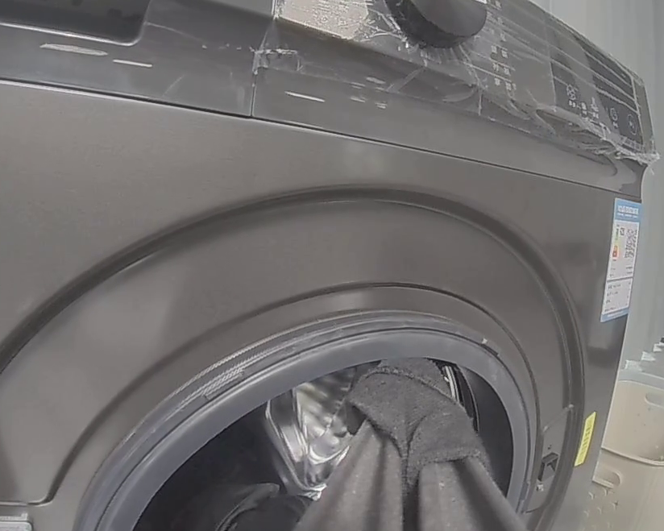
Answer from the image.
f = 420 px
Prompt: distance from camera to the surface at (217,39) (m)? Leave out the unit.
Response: 0.149

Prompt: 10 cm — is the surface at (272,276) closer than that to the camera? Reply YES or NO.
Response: NO.

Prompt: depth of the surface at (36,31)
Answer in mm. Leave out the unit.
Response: 123

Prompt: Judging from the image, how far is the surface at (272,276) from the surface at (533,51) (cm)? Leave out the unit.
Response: 21.6

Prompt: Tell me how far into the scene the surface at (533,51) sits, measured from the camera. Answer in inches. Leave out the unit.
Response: 9.1

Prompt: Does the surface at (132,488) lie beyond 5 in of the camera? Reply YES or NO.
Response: YES.

